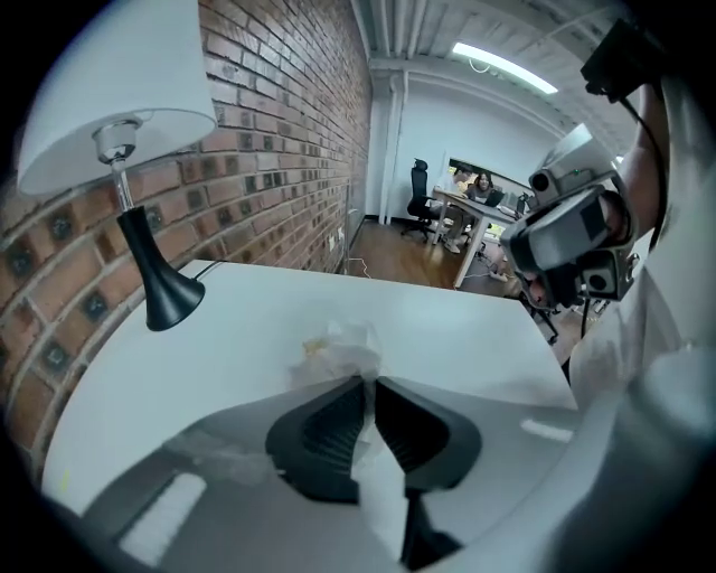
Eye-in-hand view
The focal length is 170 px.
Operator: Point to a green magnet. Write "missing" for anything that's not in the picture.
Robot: missing
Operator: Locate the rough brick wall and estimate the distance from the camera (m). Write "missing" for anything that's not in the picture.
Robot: x=279, y=144, 0.421 m
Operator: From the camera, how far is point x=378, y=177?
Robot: 2.422 m
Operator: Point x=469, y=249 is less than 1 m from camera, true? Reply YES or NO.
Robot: NO
